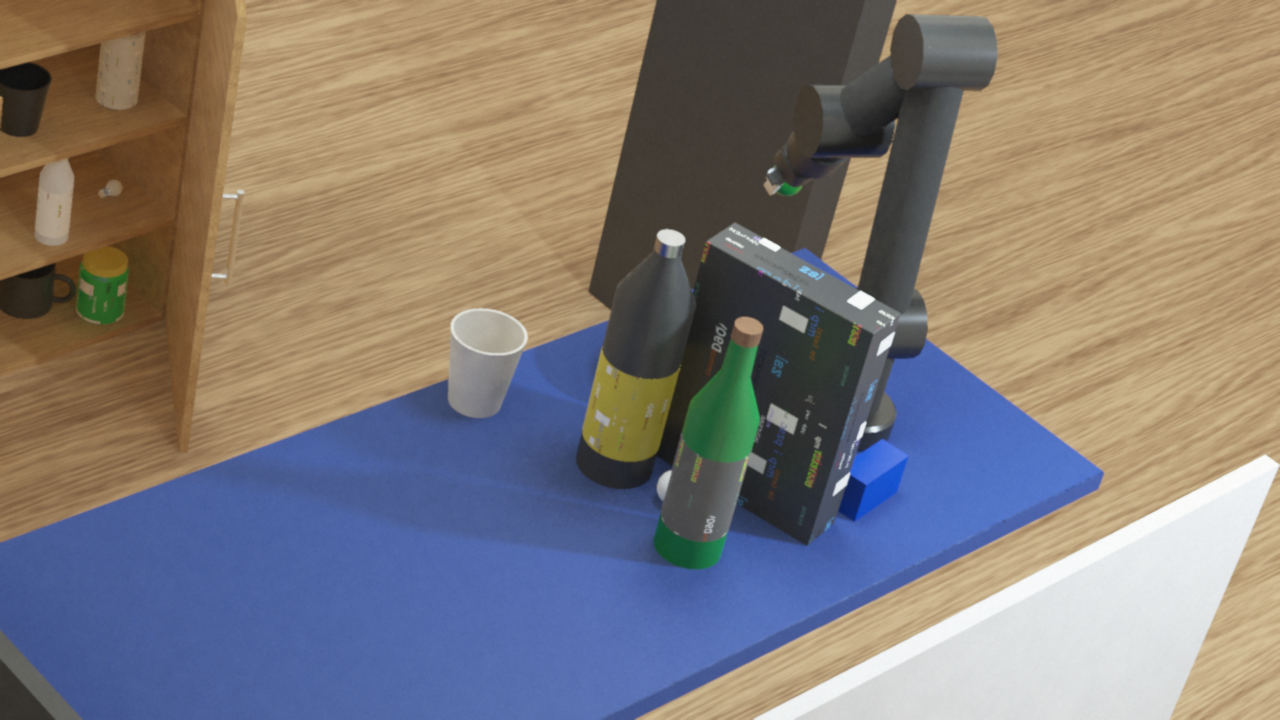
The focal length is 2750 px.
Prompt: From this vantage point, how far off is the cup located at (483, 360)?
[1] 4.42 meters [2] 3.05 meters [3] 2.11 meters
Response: 2

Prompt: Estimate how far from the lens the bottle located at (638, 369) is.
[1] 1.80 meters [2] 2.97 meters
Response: 2

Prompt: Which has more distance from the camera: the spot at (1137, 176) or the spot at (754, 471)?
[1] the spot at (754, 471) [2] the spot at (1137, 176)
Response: 2

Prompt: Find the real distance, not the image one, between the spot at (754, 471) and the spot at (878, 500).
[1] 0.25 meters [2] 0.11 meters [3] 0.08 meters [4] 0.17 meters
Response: 4

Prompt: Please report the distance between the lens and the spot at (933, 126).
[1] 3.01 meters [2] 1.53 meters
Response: 1

